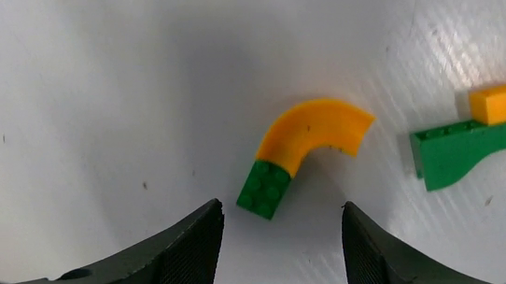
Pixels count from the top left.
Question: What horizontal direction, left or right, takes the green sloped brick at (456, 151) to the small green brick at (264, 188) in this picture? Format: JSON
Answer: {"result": "left"}

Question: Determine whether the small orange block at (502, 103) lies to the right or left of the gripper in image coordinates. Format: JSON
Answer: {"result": "right"}

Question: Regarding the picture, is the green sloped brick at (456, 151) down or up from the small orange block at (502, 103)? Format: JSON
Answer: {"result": "down"}

